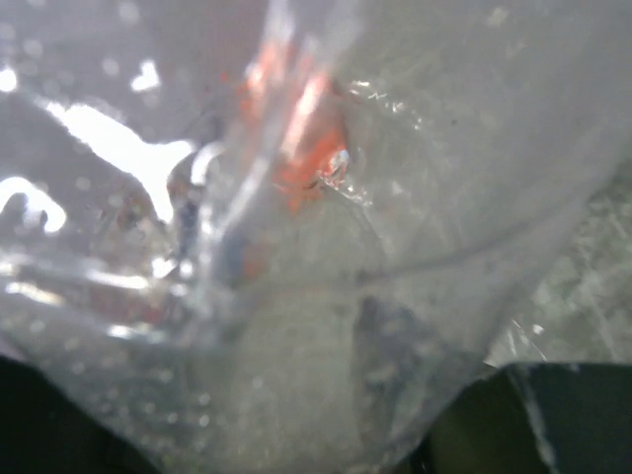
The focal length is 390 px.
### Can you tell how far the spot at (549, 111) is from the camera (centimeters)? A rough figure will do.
26

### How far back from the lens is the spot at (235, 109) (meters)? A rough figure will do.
0.31

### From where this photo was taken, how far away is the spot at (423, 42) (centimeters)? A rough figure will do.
30

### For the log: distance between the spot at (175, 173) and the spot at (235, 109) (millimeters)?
75

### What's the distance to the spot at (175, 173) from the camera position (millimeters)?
284

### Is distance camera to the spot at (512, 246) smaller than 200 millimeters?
no

